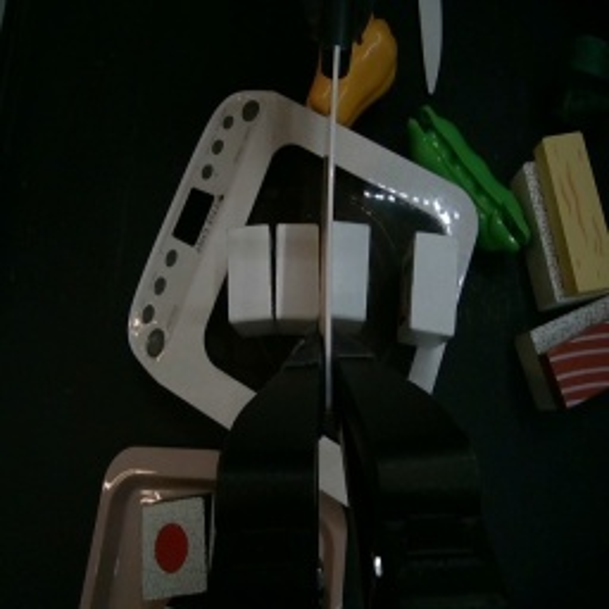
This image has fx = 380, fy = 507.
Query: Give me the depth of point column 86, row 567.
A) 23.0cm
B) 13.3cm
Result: A)
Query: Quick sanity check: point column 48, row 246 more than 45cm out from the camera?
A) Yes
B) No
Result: B)
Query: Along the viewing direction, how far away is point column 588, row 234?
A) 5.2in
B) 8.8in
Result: B)
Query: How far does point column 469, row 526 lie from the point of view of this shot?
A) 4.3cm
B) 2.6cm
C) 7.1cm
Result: C)
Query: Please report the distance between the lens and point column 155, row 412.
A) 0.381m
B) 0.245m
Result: B)
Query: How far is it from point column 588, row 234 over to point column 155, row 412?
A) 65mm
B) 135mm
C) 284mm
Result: C)
